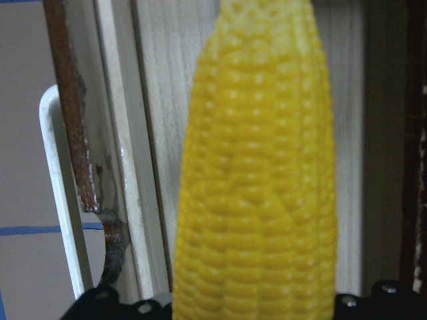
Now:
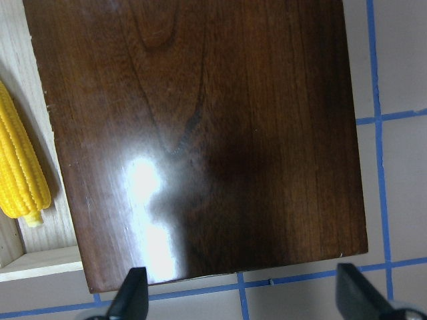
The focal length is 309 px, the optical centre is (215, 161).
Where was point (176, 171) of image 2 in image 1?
out of view
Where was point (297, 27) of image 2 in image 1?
out of view
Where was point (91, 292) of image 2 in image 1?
out of view
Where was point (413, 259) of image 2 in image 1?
out of view
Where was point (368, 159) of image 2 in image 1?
out of view
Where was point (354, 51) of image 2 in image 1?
out of view
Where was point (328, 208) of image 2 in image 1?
out of view
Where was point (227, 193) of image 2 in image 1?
out of view
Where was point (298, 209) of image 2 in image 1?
out of view
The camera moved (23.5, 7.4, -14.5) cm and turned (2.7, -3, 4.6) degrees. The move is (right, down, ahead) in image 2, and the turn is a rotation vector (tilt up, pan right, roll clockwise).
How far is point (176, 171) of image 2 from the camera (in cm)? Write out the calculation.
Match in image 1: out of view, so can't triangulate
Depth by eye ≈ 27.2 cm
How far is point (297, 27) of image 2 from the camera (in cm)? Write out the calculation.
Match in image 1: out of view, so can't triangulate
Depth by eye ≈ 25.5 cm
